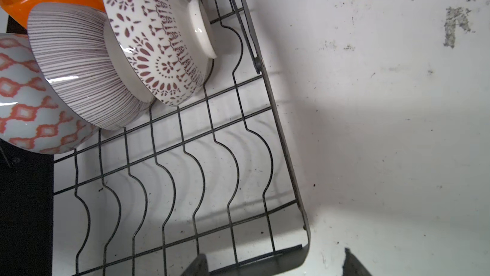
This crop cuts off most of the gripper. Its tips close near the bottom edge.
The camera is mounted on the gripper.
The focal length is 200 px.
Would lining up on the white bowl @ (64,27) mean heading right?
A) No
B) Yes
A)
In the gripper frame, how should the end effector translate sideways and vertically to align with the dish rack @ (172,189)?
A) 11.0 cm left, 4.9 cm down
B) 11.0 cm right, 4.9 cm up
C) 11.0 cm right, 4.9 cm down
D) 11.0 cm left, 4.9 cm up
A)
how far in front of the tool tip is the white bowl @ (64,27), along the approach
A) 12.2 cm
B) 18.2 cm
A)
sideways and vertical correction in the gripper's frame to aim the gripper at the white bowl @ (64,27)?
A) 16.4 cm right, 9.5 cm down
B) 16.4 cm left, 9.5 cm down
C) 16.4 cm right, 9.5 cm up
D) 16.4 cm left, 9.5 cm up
D)
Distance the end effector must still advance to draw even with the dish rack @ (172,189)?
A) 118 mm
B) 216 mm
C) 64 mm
A)
